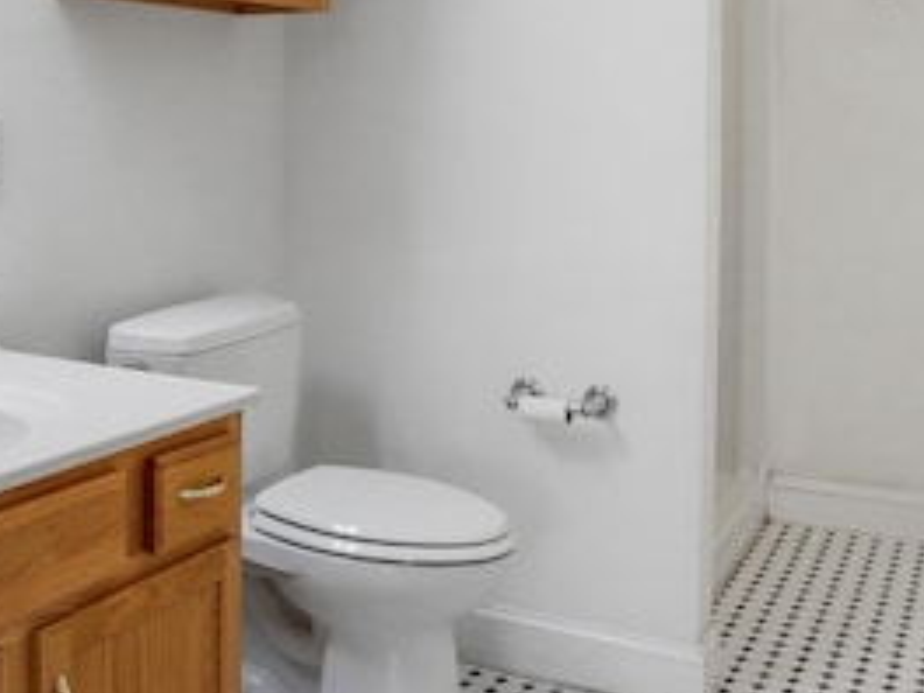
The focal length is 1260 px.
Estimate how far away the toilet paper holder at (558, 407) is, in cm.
255.5
